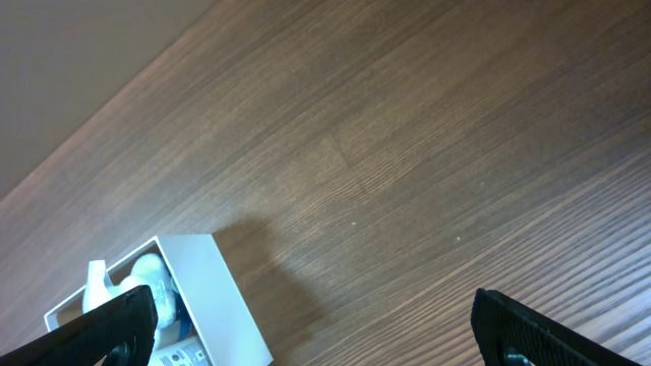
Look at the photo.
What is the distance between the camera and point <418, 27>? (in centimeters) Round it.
Around 42 centimeters

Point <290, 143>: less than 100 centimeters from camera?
Yes

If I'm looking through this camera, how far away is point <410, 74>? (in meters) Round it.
Around 0.41 meters

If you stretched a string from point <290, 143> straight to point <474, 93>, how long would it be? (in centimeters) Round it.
Around 24 centimeters

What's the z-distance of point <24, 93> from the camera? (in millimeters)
Around 456 millimeters

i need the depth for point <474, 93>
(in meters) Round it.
Around 0.39 meters

